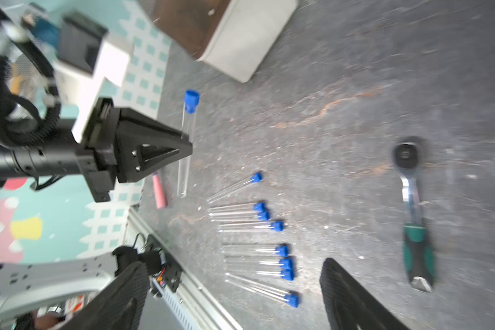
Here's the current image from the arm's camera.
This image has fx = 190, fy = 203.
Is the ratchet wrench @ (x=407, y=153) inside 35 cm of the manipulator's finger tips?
Yes.
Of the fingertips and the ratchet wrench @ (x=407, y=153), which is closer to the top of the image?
The ratchet wrench @ (x=407, y=153).
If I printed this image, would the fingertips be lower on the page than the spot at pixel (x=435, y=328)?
No.
